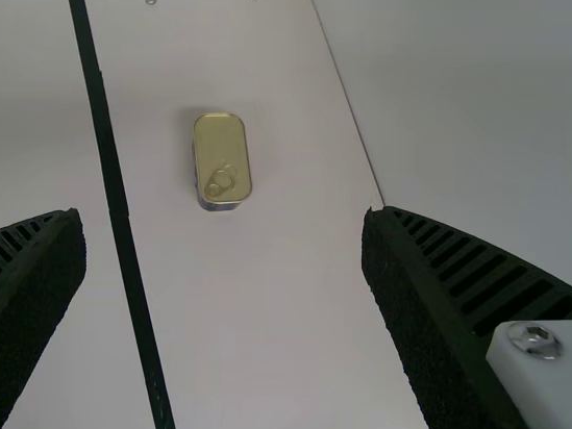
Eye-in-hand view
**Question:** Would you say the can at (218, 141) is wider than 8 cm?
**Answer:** Nope.

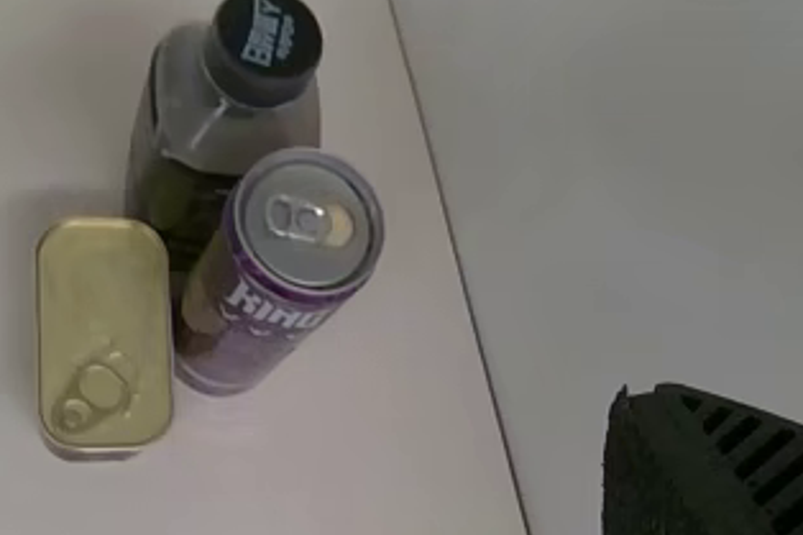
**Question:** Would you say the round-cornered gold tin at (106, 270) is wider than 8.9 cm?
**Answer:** Nope.

